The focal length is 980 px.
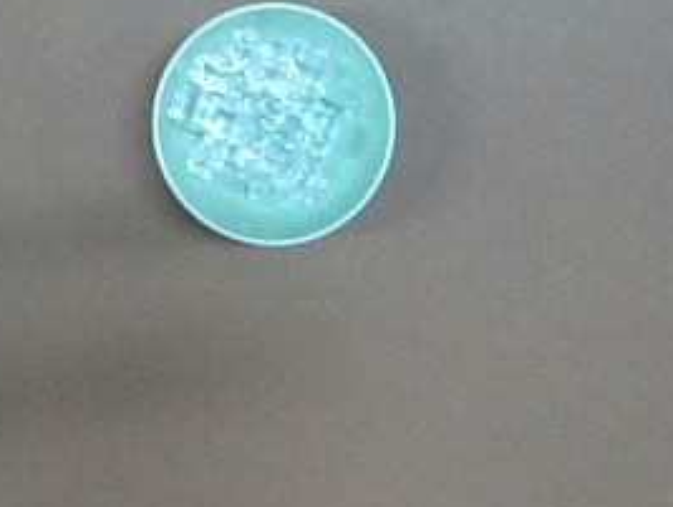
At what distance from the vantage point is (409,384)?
2.065 feet

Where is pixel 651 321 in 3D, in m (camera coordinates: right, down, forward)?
(0.200, 0.043, 0.634)

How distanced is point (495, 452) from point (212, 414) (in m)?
0.184

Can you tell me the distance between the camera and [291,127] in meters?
0.567

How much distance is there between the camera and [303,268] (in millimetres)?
609

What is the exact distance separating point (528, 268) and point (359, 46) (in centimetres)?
18.4

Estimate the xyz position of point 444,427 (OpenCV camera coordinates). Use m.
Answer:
(0.069, 0.111, 0.637)

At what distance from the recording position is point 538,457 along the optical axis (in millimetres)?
646

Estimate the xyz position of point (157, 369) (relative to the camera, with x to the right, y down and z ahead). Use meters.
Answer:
(-0.113, 0.072, 0.615)

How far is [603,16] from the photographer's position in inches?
23.32

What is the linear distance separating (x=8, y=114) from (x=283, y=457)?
275 millimetres

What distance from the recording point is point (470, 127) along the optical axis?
0.599 m

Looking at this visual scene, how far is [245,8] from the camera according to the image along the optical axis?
52.5cm

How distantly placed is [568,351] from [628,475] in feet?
0.313

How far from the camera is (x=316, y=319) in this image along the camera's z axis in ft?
2.022

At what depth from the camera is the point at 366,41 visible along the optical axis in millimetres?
584
